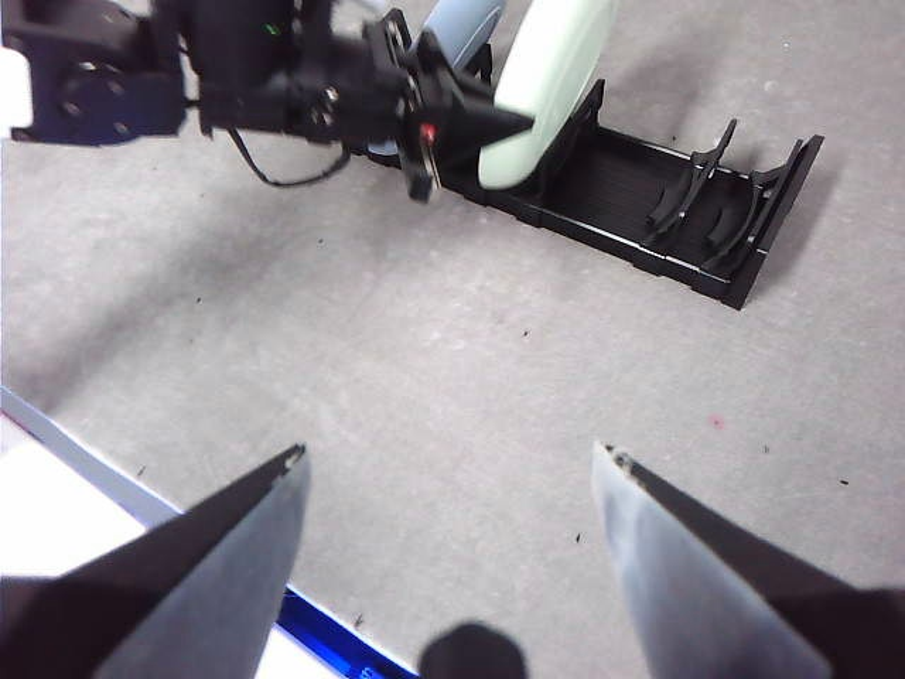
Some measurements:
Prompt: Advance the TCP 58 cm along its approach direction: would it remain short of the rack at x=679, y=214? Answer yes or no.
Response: no

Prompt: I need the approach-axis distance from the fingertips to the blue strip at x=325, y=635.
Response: roughly 22.6 cm

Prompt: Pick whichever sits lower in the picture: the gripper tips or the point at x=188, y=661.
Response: the point at x=188, y=661

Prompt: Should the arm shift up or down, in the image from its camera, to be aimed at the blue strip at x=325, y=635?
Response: down

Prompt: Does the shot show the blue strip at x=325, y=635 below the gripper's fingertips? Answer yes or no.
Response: yes

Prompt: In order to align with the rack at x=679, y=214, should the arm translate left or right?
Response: right

